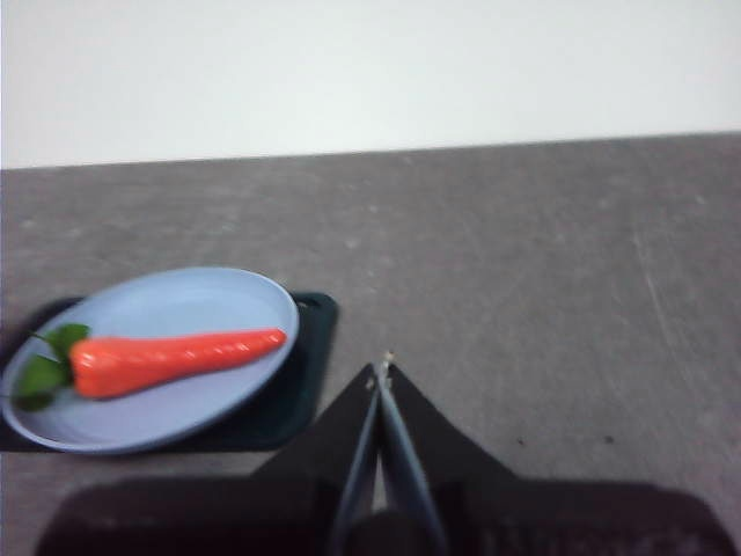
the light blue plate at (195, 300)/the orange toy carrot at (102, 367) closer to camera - The orange toy carrot
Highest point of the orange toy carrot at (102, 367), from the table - 51 mm
